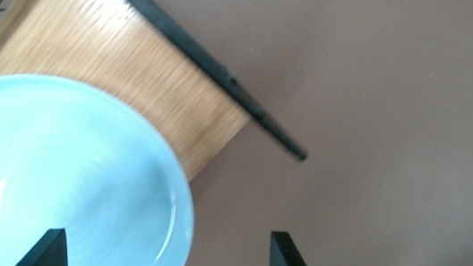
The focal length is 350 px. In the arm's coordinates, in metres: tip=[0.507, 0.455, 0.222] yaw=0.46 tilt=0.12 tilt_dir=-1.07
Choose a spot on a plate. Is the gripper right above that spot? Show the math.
Plate: at (16, 157)
Spot straight below the gripper: (176, 187)
Offset right in the picture: about -0.099 m
Offset up in the picture: about 0.021 m
Picture right, in the arm's axes = (cos(yaw), sin(yaw)) = (cos(0.46), sin(0.46)) = (0.896, 0.444)
Picture up, in the arm's axes = (-sin(yaw), cos(yaw)) = (-0.444, 0.896)
Move = offset right * picture right + offset up * picture up = -0.099 * (0.896, 0.444) + 0.021 * (-0.444, 0.896) = (-0.098, -0.025) m
Target = tip + move = (0.507, 0.455) + (-0.098, -0.025) = (0.409, 0.430) m
Distance to move = sqrt((-0.098)^2 + (-0.025)^2) = 0.101 m
Lined up (within 0.02 m)? 0.101 >= 0.02, so no
